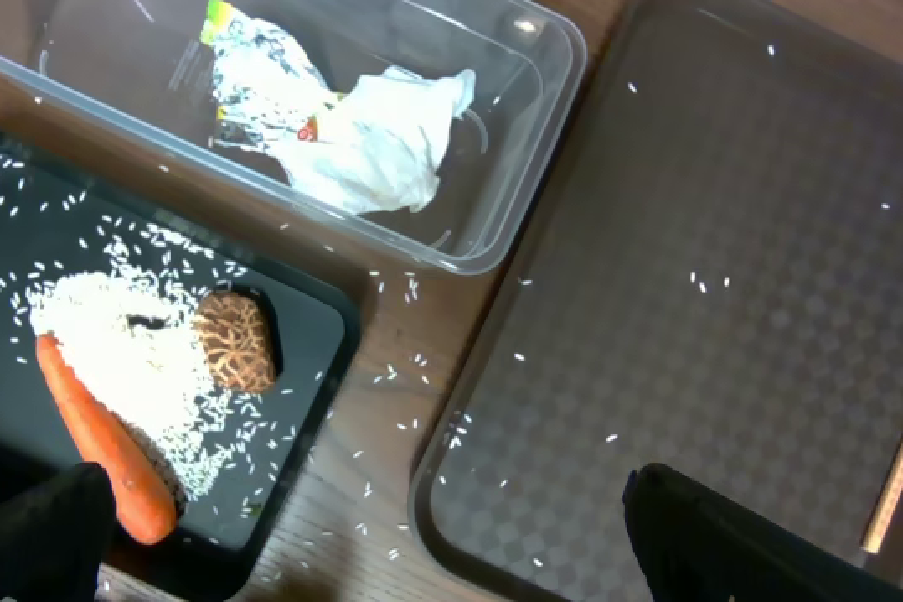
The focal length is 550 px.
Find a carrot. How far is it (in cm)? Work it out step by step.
Pixel: (108, 448)
Edge pixels: (44, 336), (162, 537)
Size in pixels = √((162 − 44)² + (537 − 336)²) = 233 px
Physical size ≈ 14.1 cm
Depth = focal length × physical size / size in pixels = 550 × 14.1 / 233 = 33.3 cm
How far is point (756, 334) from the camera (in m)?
0.346
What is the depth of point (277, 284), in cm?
33.9
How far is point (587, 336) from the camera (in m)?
0.343
